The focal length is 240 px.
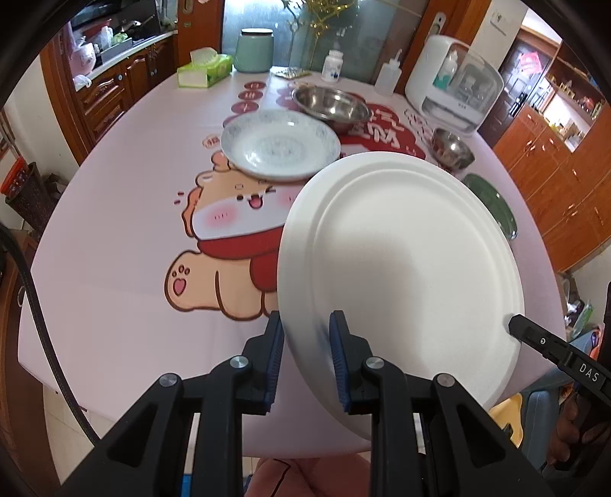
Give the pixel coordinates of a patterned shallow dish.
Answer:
[281, 145]

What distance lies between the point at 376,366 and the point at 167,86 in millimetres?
734

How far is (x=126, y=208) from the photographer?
0.812 ft

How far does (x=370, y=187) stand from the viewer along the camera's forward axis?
16.1 cm

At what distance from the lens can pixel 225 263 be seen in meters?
0.241

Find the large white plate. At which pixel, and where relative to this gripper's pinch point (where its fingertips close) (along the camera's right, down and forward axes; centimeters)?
(401, 268), offset (6.9, -2.9, 2.5)

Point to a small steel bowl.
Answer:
[453,147]

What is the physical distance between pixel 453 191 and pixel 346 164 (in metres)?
0.105

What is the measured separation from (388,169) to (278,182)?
0.177 m

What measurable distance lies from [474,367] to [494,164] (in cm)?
77.1

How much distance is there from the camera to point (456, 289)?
0.156 metres

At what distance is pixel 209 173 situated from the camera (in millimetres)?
295

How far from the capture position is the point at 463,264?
16.3cm

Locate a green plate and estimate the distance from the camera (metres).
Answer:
[493, 203], 0.399 metres

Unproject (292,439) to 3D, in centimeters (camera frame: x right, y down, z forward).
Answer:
(-1.1, 16.8, 17.2)

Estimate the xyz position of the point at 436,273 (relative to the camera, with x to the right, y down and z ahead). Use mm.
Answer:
(101, 11, 159)

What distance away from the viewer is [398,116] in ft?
1.658

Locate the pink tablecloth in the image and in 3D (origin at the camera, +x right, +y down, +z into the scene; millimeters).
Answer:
(115, 229), at (-246, -38, 231)

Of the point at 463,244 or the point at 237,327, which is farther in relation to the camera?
the point at 237,327

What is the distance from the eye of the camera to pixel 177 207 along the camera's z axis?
262 millimetres

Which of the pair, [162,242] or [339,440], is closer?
[339,440]

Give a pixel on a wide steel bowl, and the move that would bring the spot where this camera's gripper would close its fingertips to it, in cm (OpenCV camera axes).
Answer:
(332, 103), offset (6.0, -35.7, 27.7)

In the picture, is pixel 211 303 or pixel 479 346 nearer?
pixel 479 346
